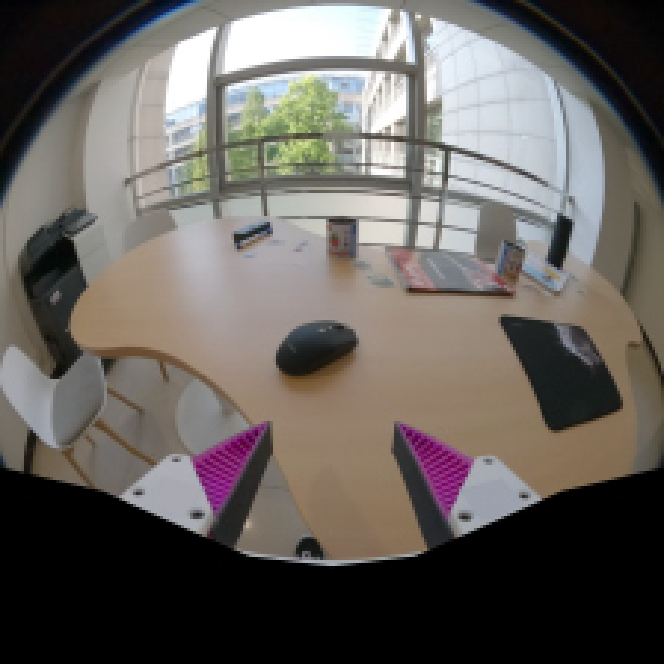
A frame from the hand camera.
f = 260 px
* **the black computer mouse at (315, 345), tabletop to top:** 0.034 meters.
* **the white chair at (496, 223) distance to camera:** 1.272 meters.
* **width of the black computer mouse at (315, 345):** 0.060 meters.
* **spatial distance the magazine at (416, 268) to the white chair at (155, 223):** 1.404 meters.
